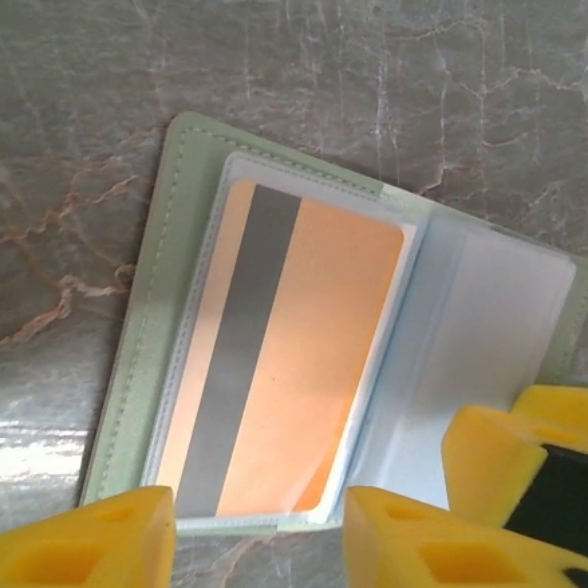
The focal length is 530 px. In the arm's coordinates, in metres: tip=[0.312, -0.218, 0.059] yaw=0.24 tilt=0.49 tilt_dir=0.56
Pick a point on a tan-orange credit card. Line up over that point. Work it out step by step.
Tan-orange credit card: at (303, 273)
Going straight down, the gripper lands at: (184, 415)
Gap right in the picture ≈ 0.034 m
Gap up in the picture ≈ 0.032 m
Picture right, in the arm's axes = (cos(yaw), sin(yaw)) = (cos(0.24), sin(0.24)) = (0.971, 0.238)
Picture up, in the arm's axes = (-sin(yaw), cos(yaw)) = (-0.238, 0.971)
Move = gap right * picture right + gap up * picture up = 0.034 * (0.971, 0.238) + 0.032 * (-0.238, 0.971) = (0.025, 0.039) m
Goal = tip + move = (0.312, -0.218) + (0.025, 0.039) = (0.337, -0.179) m
Length of the move = sqrt(0.025^2 + 0.039^2) = 0.046 m
Already lined up (within 0.02 m)? 0.046 >= 0.02, so no
